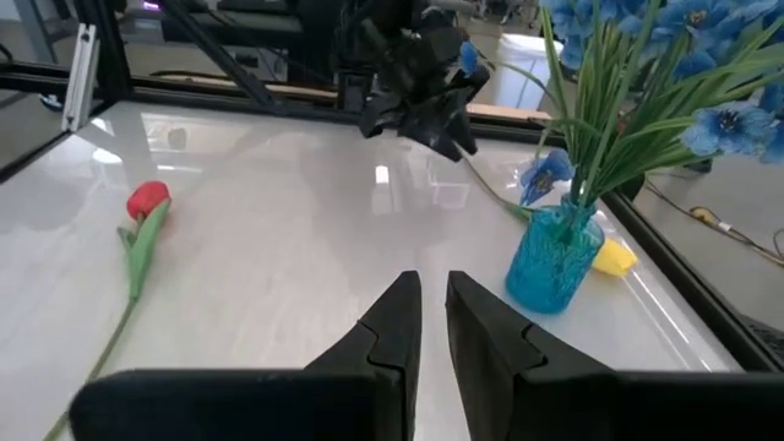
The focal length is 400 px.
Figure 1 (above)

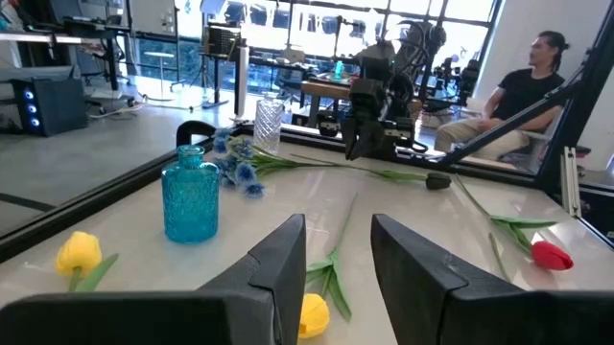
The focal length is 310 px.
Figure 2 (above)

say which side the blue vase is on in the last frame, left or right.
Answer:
left
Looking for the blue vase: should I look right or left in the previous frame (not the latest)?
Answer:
right
